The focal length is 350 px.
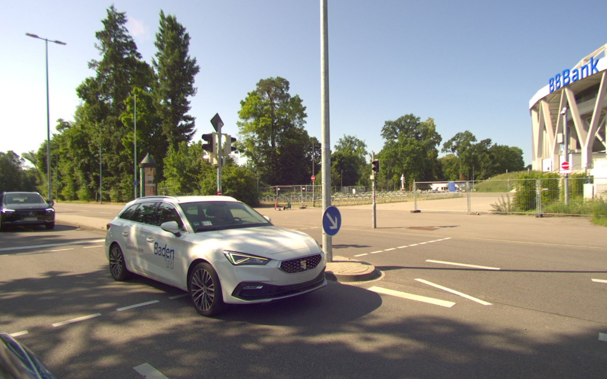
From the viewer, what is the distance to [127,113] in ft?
168

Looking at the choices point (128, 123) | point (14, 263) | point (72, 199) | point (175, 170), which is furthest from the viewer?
point (72, 199)

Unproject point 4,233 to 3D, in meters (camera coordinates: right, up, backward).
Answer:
(-11.70, -1.66, -13.55)

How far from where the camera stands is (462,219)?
18462mm

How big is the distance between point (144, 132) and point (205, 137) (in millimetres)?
42988

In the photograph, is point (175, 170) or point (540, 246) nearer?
point (540, 246)

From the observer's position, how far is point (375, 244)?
10.2 meters

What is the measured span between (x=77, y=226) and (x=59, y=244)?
674 cm

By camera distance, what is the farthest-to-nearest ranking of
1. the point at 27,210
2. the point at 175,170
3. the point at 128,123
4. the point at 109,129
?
the point at 109,129
the point at 128,123
the point at 175,170
the point at 27,210

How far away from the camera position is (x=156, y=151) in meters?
50.7

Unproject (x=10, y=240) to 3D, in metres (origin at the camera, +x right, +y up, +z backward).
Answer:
(-9.50, -1.61, -11.25)

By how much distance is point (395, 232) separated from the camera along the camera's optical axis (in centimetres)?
1449

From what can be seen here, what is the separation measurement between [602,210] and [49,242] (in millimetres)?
22583

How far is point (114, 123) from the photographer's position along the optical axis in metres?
53.4

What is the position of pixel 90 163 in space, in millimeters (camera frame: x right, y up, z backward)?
(-35005, 4181, -56937)

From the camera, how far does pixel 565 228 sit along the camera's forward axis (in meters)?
13.9

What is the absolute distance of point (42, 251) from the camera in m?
8.92

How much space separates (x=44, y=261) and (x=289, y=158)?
53338 millimetres

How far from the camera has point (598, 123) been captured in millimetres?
62514

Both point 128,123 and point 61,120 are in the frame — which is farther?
point 61,120

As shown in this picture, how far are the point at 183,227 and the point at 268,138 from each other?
6106 cm

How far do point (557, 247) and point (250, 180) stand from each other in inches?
1041

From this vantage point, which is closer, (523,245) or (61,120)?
(523,245)
